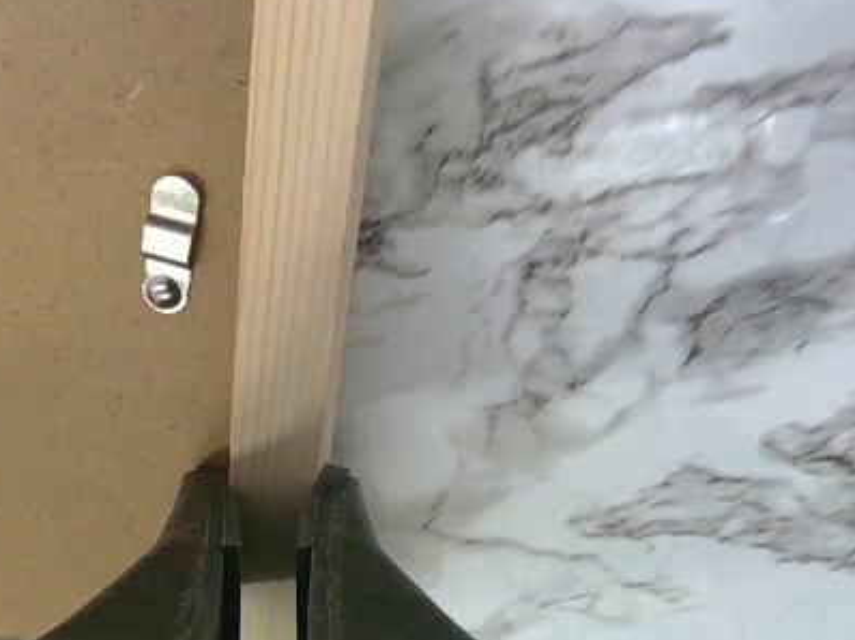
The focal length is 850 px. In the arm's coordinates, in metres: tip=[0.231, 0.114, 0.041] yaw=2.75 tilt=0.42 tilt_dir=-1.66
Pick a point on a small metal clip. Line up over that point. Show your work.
Small metal clip: at (175, 200)
Going straight down, the gripper lands at: (303, 429)
Error right in the image ≈ -0.021 m
Error up in the image ≈ 0.046 m
Image right, in the arm's axes = (cos(yaw), sin(yaw)) = (cos(2.75), sin(2.75)) = (-0.924, 0.382)
Image up, in the arm's axes = (-sin(yaw), cos(yaw)) = (-0.382, -0.924)
Move = error right × image right + error up × image up = -0.021 × (-0.924, 0.382) + 0.046 × (-0.382, -0.924) = (0.002, -0.051) m
Goal = tip + move = (0.231, 0.114) + (0.002, -0.051) = (0.233, 0.063) m
Distance to move = √(0.002² + (-0.051)²) = 0.051 m
Lined up before moving (within 0.02 m)? 0.051 ≥ 0.02, so no
